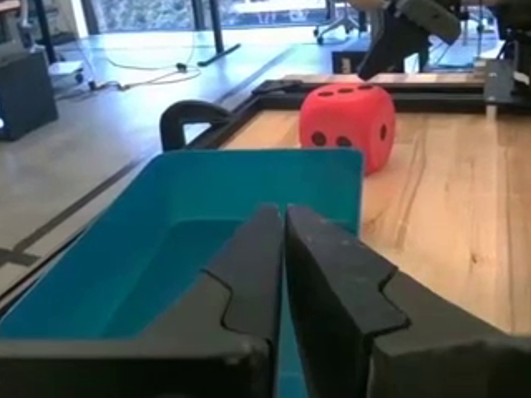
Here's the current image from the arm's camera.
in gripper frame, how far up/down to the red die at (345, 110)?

Down 10.8 centimetres.

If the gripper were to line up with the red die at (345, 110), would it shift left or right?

Right.

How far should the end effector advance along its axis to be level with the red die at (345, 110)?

41.6 centimetres.

